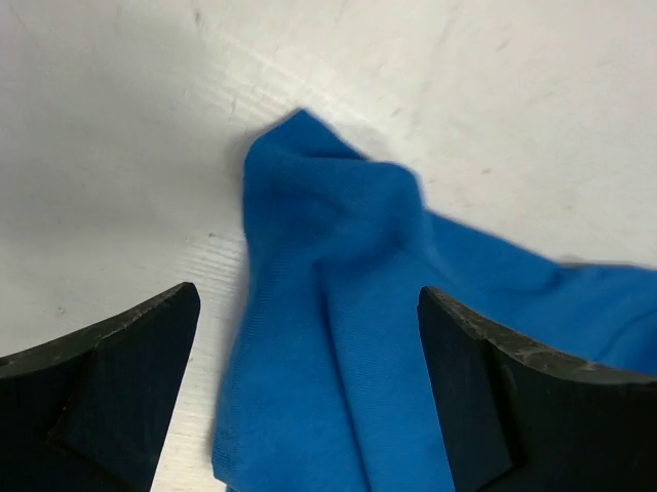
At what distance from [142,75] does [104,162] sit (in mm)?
38

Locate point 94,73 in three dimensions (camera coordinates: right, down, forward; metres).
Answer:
(-0.086, -0.067, 0.152)

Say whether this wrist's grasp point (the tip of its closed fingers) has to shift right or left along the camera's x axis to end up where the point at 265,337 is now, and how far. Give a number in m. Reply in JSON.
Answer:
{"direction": "left", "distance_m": 0.023}

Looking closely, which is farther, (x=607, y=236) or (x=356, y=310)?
(x=607, y=236)

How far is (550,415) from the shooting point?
0.063 metres

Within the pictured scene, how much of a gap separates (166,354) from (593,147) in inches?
10.28

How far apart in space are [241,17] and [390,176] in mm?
89

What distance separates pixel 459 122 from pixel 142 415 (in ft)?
0.627

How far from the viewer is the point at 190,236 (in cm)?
18.6

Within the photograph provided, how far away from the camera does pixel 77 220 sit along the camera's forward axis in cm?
16.9

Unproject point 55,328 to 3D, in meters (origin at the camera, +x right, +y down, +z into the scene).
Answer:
(-0.121, 0.036, 0.182)

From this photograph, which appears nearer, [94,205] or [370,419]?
[94,205]

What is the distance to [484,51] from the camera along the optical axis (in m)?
0.197

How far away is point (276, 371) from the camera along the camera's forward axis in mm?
217

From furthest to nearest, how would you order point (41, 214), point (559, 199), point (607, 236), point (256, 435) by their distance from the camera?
point (607, 236) > point (559, 199) > point (256, 435) > point (41, 214)

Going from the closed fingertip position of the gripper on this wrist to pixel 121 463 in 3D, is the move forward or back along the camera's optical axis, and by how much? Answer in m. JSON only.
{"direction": "back", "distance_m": 0.053}

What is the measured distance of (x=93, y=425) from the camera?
0.276 ft

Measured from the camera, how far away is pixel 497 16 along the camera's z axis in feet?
0.634

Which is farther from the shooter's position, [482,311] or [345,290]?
[482,311]

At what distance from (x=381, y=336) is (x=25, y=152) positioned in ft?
0.600

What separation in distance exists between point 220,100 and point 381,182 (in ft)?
0.252

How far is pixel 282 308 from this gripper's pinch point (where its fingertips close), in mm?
56

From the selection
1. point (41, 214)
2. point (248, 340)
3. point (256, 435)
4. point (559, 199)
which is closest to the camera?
point (41, 214)

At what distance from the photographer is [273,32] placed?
166mm

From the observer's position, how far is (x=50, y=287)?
0.575 feet

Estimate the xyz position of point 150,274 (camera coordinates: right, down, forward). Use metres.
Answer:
(-0.079, 0.011, 0.187)

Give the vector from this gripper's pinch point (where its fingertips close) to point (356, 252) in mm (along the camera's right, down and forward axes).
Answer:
(23, -15, 48)
